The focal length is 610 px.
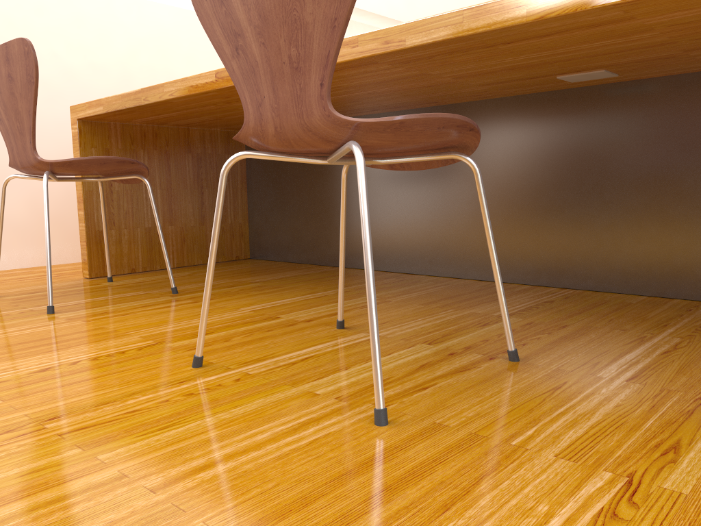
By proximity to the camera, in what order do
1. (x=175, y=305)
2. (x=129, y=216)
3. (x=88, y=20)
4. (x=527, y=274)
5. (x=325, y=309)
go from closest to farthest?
(x=325, y=309) < (x=175, y=305) < (x=527, y=274) < (x=129, y=216) < (x=88, y=20)

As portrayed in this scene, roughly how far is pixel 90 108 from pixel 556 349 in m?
1.68

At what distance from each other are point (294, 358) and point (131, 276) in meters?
1.34

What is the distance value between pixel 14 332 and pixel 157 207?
1.07 metres

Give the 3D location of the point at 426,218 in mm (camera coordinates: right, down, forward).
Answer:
(256, -150, 2037)

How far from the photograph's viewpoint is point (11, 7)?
2448 mm

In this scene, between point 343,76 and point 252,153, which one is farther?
point 343,76

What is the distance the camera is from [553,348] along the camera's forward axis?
111cm

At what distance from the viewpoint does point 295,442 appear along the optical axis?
2.37ft

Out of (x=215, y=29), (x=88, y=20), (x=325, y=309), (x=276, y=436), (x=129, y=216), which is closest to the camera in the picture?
(x=276, y=436)

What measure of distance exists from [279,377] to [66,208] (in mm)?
2075

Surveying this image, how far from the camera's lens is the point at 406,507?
57 cm

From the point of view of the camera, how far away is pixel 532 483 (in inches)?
24.0

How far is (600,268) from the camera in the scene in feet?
5.47

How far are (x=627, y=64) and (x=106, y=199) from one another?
173 cm

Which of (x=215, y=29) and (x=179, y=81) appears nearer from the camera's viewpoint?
(x=215, y=29)

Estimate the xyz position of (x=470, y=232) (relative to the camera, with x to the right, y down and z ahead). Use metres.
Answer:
(0.38, -0.10, 1.93)

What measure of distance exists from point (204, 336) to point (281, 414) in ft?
0.92

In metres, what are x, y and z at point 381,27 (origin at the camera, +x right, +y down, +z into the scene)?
(0.23, -1.72, 4.44)

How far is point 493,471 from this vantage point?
64 centimetres

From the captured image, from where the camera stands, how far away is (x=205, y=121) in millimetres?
2254

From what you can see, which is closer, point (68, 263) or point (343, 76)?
point (343, 76)

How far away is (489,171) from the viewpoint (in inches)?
73.4
